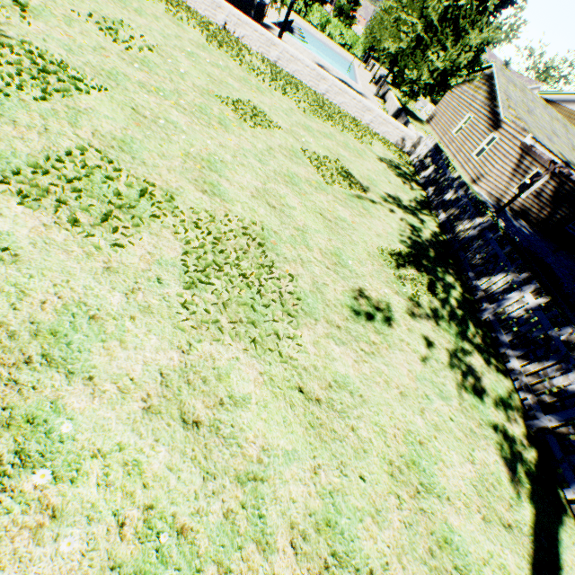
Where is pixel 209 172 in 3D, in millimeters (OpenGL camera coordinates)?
(-1389, 2047, -5137)

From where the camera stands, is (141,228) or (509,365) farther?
(509,365)

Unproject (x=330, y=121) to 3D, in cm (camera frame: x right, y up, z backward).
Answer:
(168, 652, -1130)

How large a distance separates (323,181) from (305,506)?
6.74m

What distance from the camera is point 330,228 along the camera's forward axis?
5969 mm

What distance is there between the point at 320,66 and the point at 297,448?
22.8 metres

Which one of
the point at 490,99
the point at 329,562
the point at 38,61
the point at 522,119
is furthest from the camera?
the point at 490,99

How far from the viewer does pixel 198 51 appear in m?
8.96

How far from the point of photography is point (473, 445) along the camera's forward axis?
407 centimetres

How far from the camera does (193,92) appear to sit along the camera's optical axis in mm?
6945

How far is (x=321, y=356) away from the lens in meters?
3.75

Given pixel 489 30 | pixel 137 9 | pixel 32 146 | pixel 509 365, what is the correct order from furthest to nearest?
pixel 489 30, pixel 137 9, pixel 509 365, pixel 32 146

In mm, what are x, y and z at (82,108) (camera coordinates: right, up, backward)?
(-3258, 2844, -4562)

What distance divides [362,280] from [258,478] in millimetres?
3709

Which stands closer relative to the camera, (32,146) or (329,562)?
(329,562)

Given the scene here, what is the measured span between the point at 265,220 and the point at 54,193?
2.88m

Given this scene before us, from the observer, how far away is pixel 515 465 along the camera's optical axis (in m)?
4.20

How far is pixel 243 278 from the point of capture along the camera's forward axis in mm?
3916

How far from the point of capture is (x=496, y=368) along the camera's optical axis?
566 cm

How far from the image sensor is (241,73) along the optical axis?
970 centimetres

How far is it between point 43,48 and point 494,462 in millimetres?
9881

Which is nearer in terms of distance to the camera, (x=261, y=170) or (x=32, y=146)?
(x=32, y=146)

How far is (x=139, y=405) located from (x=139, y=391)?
12cm
